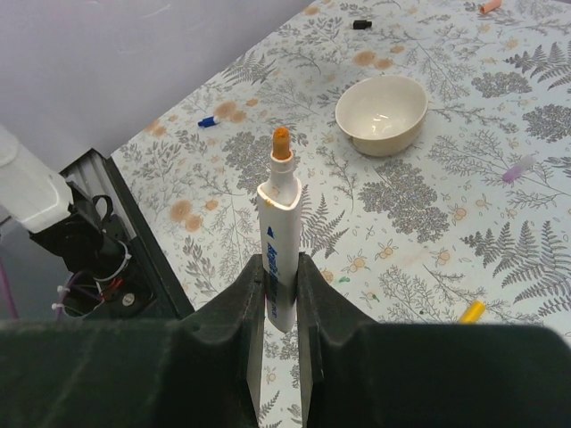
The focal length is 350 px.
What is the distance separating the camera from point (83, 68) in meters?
0.622

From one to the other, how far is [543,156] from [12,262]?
0.845 meters

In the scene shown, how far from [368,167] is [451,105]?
0.149 metres

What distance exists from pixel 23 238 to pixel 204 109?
42.2 cm

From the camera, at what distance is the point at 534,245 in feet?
1.191

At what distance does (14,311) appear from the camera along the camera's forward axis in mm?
562

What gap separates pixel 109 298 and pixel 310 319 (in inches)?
19.86

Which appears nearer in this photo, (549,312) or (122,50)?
(549,312)

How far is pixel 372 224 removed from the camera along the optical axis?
0.436m

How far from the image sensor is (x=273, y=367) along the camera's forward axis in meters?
0.386

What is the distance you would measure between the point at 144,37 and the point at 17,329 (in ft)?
2.436

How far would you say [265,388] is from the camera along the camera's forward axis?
1.237ft

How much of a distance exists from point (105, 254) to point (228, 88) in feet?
1.281

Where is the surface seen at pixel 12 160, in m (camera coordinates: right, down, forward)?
(-0.282, -0.060, 0.358)

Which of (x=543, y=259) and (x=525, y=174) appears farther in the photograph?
(x=525, y=174)

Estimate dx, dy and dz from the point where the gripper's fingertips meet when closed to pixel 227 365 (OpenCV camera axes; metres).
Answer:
(-0.007, 0.002, -0.100)

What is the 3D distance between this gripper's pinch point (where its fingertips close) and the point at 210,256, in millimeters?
359

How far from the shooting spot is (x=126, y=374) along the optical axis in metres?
0.032

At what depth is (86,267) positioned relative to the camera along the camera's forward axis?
472 millimetres

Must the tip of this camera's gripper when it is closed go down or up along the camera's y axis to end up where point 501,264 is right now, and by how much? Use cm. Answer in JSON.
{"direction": "down", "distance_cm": 3.0}

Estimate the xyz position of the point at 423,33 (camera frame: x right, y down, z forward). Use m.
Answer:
(0.233, -0.313, 0.588)

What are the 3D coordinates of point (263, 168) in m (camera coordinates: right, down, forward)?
(-0.034, -0.077, 0.545)

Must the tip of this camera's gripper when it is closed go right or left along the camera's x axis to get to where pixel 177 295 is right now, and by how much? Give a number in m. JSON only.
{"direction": "left", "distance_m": 0.147}

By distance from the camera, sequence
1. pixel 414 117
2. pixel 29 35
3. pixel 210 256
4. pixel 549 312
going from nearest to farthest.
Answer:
pixel 549 312
pixel 414 117
pixel 210 256
pixel 29 35

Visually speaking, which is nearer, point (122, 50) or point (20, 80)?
point (20, 80)

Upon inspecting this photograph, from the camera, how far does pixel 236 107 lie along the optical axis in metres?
0.647

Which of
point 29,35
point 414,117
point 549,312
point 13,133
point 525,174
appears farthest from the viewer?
point 13,133
